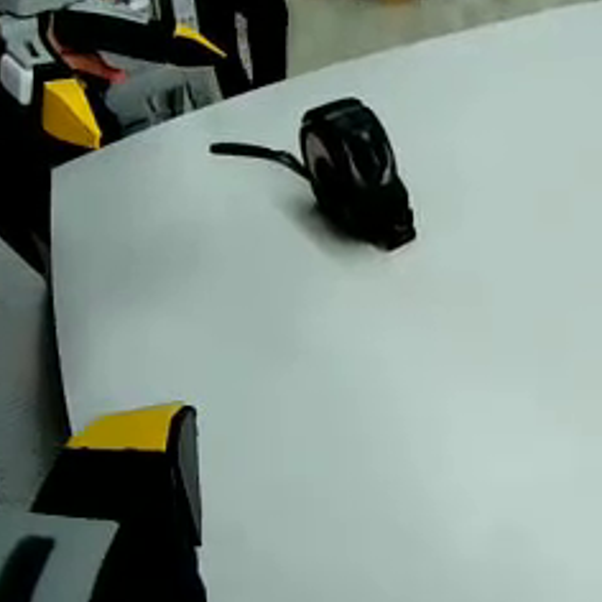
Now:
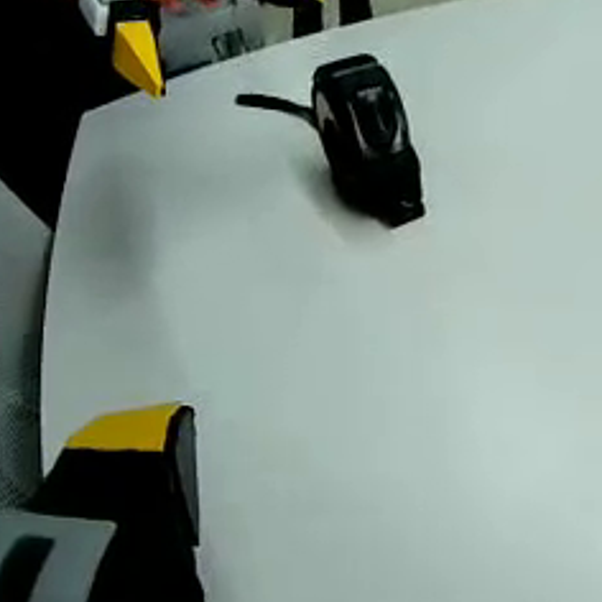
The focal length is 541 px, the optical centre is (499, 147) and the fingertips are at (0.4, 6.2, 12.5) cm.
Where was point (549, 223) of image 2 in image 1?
[528, 237]
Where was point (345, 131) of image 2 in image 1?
[340, 167]
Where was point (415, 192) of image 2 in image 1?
[406, 218]
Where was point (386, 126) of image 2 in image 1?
[379, 160]
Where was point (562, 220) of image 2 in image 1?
[539, 234]
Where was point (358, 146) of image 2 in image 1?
[353, 179]
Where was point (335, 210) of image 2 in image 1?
[328, 240]
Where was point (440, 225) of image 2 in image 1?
[431, 246]
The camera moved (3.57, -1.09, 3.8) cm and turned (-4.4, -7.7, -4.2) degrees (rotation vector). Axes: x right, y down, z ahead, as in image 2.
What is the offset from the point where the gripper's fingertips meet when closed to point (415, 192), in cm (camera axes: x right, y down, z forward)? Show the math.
Match in image 1: (406, 218)
Lens distortion: small
Corrected for the turn = (406, 218) rotated by (4.4, 7.7, 4.2) degrees = (477, 171)
Shift in x = 477 - 415 = 62 px
Pixels from centre = 477 - 499 = -22 px
Depth = (focal length * move right - pixels from centre * move ahead) / shift = (541 * 3.57 - (-22) * 3.8) / 62 = (1931.37 - (-83.6)) / 62 = 2014.97 / 62 = 32.5 cm
Right of the camera = (x - centre x) * depth / focal length = (415 - 499) * 32.5 / 541 = -5.0 cm
Down from the camera = (y - centre y) * depth / focal length = (192 - 147) * 32.5 / 541 = 2.7 cm
From the fingertips = (right, down, depth) - fingertips = (-5.0, 2.7, 32.5) - (0.4, 6.2, 12.5) = (-5.4, -3.5, 20.0) cm
Would closing now pinch that exact spot? no
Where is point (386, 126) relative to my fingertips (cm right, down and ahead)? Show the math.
Match in image 1: (379, 160)
Lens distortion: small
Corrected for the turn = (379, 160) rotated by (4.4, 7.7, 4.2) degrees = (454, 113)
Shift in x = 454 - 386 = 68 px
Pixels from centre = 454 - 499 = -45 px
Depth = (focal length * move right - pixels from centre * move ahead) / shift = (541 * 3.57 - (-45) * 3.8) / 68 = (1931.37 - (-171)) / 68 = 2102.37 / 68 = 30.9 cm
Right of the camera = (x - centre x) * depth / focal length = (386 - 499) * 30.9 / 541 = -6.5 cm
Down from the camera = (y - centre y) * depth / focal length = (126 - 147) * 30.9 / 541 = -1.2 cm
From the fingertips = (right, down, depth) - fingertips = (-6.5, -1.2, 30.9) - (0.4, 6.2, 12.5) = (-6.9, -7.4, 18.4) cm
Would closing now pinch that exact spot? no
